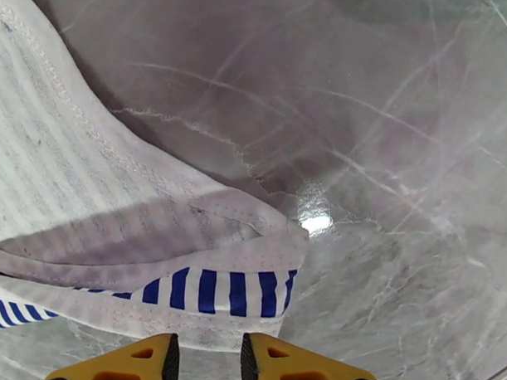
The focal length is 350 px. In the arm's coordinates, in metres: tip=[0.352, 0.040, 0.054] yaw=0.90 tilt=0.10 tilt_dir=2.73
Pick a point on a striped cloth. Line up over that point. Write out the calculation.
Striped cloth: at (161, 248)
Spot straight below the gripper: (217, 263)
Error right in the image ≈ -0.021 m
Error up in the image ≈ 0.004 m
Image right, in the arm's axes = (cos(yaw), sin(yaw)) = (cos(0.90), sin(0.90)) = (0.622, 0.783)
Image up, in the arm's axes = (-sin(yaw), cos(yaw)) = (-0.783, 0.622)
Move = error right × image right + error up × image up = -0.021 × (0.622, 0.783) + 0.004 × (-0.783, 0.622) = (-0.016, -0.014) m
Goal = tip + move = (0.352, 0.040) + (-0.016, -0.014) = (0.336, 0.026) m
Distance to move = √((-0.016)² + (-0.014)²) = 0.021 m
Lined up before moving (within 0.02 m)? 0.021 ≥ 0.02, so no
